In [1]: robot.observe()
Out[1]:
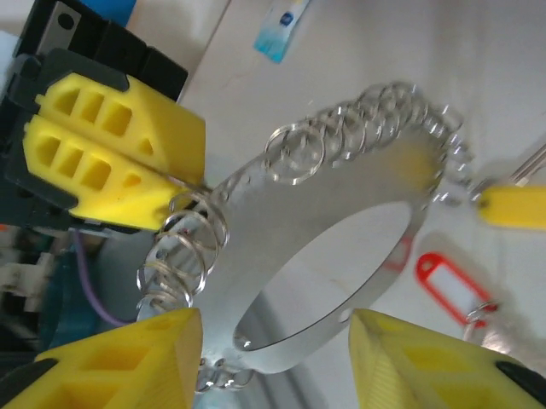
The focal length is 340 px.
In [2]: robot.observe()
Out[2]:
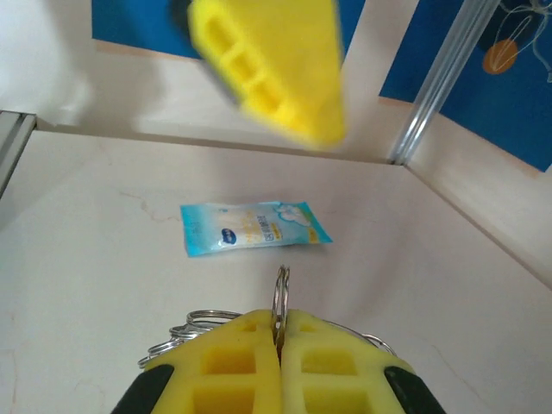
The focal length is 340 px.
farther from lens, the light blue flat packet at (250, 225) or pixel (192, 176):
pixel (192, 176)
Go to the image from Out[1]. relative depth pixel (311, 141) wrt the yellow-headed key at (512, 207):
-2.5 inches
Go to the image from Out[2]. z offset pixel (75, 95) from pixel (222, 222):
4.3 inches
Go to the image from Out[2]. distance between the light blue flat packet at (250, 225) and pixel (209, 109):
11.2 inches
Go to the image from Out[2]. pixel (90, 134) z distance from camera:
21.7 inches
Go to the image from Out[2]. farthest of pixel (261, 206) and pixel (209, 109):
pixel (209, 109)
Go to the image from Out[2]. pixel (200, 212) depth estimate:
16.3 inches
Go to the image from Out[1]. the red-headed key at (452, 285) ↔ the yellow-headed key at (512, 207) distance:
2.1 inches
